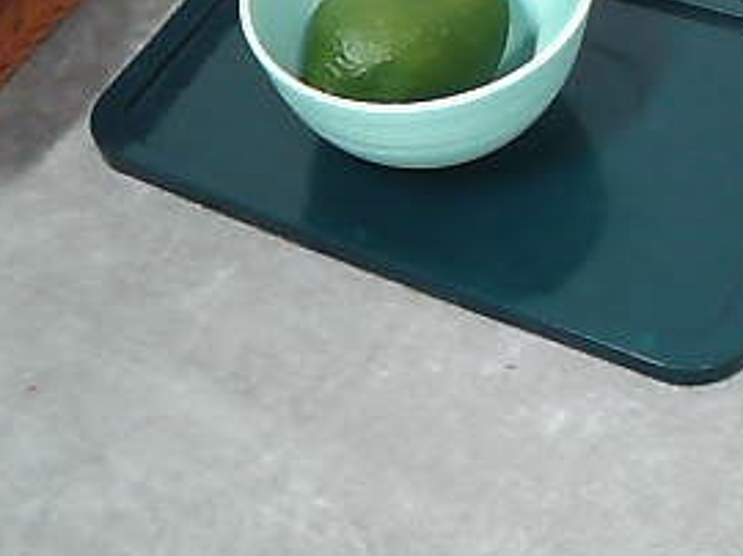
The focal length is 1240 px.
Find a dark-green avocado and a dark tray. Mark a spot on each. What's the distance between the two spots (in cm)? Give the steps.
Dark-green avocado: at (411, 23), depth ≈ 41.1 cm
Dark tray: at (686, 172), depth ≈ 43.0 cm
Difference in the image plane ≈ 10.5 cm
Depth difference = 43.0 − 41.1 = 1.9 cm
Total distance = √(difference in the image plane² + depth difference²) = √(10.5² + 1.9²) = 10.7 cm
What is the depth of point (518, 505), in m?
0.375
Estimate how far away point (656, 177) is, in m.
0.430
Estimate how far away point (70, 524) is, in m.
0.389
